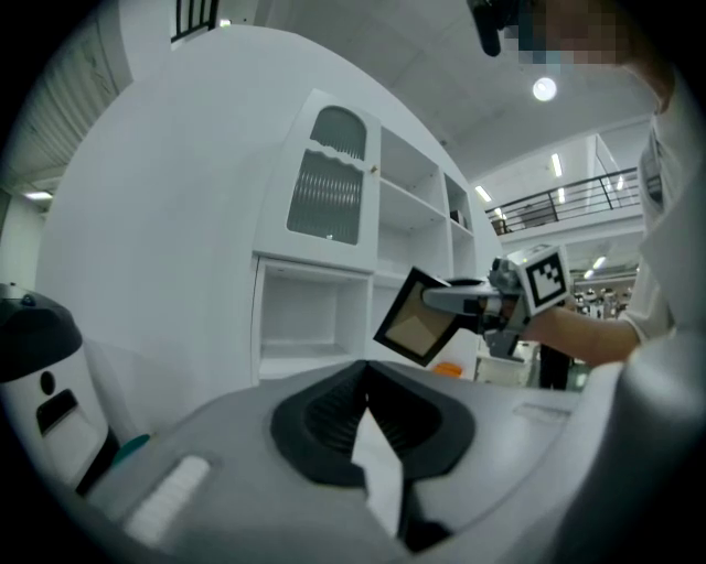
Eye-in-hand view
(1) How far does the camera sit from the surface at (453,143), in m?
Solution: 3.59 m
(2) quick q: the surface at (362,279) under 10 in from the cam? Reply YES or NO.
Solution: NO
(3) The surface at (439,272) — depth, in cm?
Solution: 74 cm
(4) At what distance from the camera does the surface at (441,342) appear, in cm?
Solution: 23 cm
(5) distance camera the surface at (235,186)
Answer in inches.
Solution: 17 in
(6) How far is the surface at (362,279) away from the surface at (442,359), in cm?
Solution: 88 cm
